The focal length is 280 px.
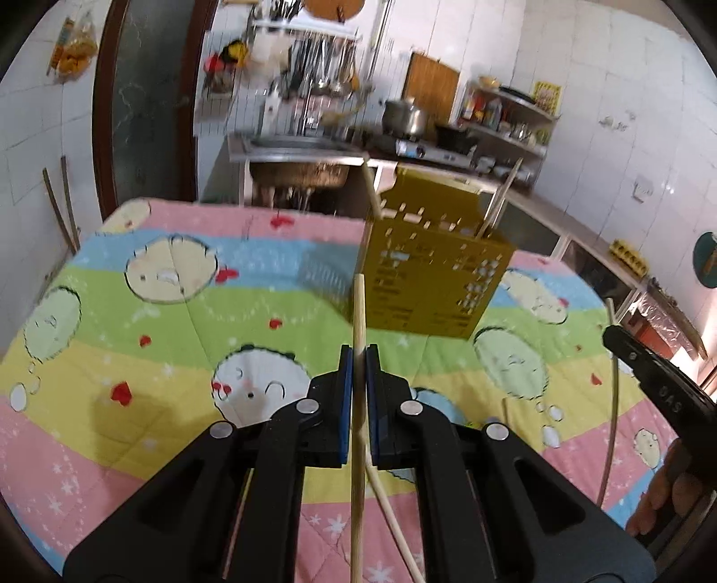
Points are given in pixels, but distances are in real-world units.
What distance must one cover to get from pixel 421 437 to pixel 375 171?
1183 mm

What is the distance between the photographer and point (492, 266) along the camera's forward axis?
262 mm

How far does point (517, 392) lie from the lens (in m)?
0.262

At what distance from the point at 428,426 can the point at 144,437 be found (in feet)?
0.727

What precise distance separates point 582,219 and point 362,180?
1608mm

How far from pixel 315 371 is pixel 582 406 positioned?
13.51 inches

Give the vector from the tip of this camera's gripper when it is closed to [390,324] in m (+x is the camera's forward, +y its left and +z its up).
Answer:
(0.173, -0.035, -0.008)

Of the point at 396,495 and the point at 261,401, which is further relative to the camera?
the point at 261,401

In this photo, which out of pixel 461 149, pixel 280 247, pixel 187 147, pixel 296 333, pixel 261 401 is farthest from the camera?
pixel 461 149

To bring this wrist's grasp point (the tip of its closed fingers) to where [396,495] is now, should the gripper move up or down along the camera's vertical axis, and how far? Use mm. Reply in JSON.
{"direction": "down", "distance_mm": 126}

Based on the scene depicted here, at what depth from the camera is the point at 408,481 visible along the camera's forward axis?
0.177 meters

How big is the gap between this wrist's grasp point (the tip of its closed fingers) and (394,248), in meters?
0.143

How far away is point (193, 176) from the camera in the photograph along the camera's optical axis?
4.091 ft

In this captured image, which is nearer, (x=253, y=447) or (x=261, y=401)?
(x=253, y=447)

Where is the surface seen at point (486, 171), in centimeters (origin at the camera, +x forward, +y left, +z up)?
(150.8, -80.8, 71.8)

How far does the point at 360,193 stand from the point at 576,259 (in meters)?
1.269

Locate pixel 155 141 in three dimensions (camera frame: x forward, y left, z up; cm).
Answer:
(101.9, 107.6, 76.4)

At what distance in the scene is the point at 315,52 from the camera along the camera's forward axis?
1.033m

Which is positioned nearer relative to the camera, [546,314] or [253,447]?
[253,447]

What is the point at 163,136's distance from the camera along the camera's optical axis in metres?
1.027

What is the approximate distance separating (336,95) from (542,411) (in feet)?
5.180

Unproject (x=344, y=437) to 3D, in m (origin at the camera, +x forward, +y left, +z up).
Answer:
(0.070, 0.004, -0.043)

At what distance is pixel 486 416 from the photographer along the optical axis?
234 mm

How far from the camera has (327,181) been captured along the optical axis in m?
1.125

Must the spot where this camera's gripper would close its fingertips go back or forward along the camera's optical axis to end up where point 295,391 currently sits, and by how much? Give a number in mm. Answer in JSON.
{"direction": "forward", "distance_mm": 95}

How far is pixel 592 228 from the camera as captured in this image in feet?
4.605

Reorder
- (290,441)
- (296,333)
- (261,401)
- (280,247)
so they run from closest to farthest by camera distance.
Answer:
(290,441), (261,401), (296,333), (280,247)
